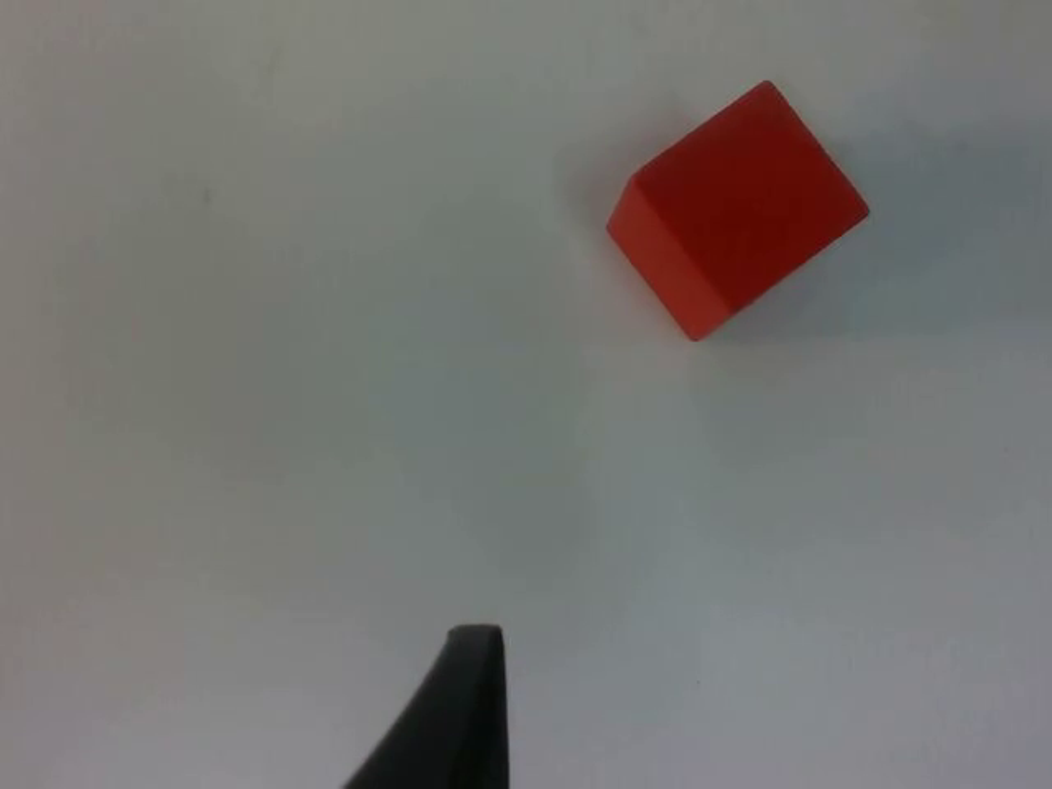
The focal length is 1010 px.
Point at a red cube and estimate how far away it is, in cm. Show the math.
Position in the image: (735, 207)
Edge pixels: (641, 276), (819, 143)
Size in pixels = √((819 − 641)² + (276 − 143)²) = 222 px
Physical size ≈ 6.5 cm
Distance = focal length × physical size / size in pixels = 1010 × 6.5 / 222 = 29.6 cm
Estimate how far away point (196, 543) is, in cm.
30.6
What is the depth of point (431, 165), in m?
0.327
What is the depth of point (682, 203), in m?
0.282
